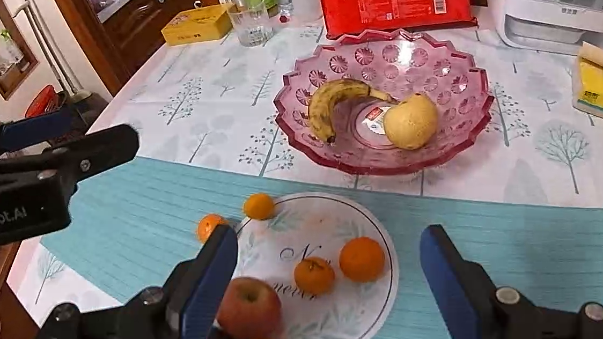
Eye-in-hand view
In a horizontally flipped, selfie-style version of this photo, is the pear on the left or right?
left
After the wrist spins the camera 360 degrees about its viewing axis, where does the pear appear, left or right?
right
